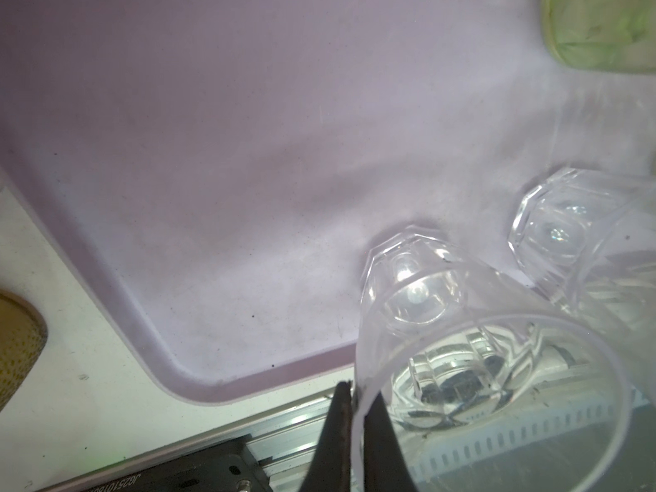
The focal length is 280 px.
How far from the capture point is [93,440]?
0.695 feet

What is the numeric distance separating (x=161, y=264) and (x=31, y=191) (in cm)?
5.7

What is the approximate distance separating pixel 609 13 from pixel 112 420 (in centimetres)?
32.8

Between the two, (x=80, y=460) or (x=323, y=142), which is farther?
(x=80, y=460)

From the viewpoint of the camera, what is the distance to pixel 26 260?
159 millimetres

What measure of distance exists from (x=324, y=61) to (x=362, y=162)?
0.146 feet

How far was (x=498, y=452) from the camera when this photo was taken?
0.355 feet

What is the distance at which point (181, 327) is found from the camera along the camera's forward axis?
175 millimetres

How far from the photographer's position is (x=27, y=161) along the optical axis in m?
0.135

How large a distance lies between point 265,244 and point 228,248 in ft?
0.065

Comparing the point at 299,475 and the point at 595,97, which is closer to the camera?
the point at 595,97

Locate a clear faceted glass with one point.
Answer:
(450, 342)

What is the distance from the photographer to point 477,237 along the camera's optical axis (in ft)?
0.517

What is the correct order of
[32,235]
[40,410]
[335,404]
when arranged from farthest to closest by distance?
[40,410] → [32,235] → [335,404]

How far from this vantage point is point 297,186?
0.144 metres

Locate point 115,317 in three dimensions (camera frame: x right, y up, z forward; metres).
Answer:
(-0.111, -0.035, 0.160)

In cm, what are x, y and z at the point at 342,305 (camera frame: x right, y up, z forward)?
(1.0, -3.4, 17.3)

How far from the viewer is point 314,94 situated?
128 mm
